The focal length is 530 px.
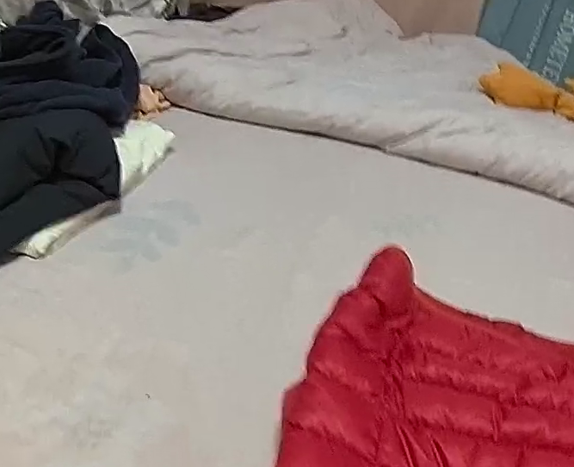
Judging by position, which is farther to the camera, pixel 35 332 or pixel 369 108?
pixel 369 108

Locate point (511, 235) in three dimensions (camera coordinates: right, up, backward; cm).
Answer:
(27.8, 0.4, -62.2)

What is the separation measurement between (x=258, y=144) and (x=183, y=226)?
0.836ft

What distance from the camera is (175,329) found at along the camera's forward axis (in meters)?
0.43

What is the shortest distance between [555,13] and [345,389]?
139.7cm

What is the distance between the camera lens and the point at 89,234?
54.7 centimetres

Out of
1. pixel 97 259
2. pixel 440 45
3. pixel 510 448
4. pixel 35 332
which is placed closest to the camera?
pixel 510 448

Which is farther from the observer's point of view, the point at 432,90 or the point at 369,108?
the point at 432,90

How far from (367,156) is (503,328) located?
48.3cm

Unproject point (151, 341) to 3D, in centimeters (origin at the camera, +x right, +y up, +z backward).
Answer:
(-11.2, -8.0, -41.3)

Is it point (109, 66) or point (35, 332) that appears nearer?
point (35, 332)

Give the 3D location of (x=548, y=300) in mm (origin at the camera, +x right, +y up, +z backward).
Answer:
(274, -64, -505)

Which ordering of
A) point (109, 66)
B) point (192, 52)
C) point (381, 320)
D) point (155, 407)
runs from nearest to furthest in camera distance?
point (381, 320), point (155, 407), point (109, 66), point (192, 52)

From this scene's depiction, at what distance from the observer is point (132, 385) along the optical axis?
372 mm

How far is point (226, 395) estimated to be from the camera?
1.206 feet

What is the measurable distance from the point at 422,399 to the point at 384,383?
22mm

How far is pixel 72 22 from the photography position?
77.6cm

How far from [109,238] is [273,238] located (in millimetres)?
176

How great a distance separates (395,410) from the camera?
0.845ft

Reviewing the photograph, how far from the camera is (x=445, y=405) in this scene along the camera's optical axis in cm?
25.8

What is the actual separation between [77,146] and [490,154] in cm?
56.9

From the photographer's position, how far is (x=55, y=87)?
614mm

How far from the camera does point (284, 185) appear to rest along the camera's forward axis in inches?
26.38
